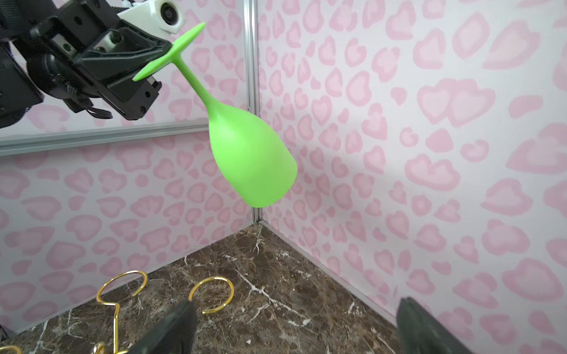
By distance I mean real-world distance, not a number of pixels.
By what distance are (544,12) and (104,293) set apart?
3.458 ft

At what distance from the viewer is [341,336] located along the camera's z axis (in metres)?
0.512

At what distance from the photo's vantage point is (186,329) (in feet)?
0.298

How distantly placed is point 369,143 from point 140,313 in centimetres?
69.9

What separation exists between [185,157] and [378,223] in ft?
2.013

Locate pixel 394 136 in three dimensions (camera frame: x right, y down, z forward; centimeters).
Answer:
(24.8, -8.5, 48.7)

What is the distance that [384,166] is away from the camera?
518mm

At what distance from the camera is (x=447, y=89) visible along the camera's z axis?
399mm

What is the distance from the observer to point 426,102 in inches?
16.86

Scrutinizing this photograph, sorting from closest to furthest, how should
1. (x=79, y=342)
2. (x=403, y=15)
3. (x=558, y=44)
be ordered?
1. (x=558, y=44)
2. (x=403, y=15)
3. (x=79, y=342)

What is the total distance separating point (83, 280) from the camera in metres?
0.658

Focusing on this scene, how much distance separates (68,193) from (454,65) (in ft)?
2.929

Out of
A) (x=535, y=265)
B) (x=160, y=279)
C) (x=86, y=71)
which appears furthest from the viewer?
(x=160, y=279)

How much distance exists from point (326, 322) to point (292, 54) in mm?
688

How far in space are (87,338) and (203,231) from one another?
39.6cm

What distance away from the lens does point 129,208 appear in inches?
26.96

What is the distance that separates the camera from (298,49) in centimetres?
63.9

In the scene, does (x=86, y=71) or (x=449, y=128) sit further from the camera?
(x=449, y=128)

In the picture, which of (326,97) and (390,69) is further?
(326,97)

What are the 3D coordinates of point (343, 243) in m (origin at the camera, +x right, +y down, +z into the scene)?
(0.181, 0.188, 0.660)

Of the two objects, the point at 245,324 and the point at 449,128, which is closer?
the point at 449,128

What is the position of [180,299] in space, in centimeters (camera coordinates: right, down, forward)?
(-27.6, 31.1, 61.3)

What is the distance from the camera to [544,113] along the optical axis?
0.313m
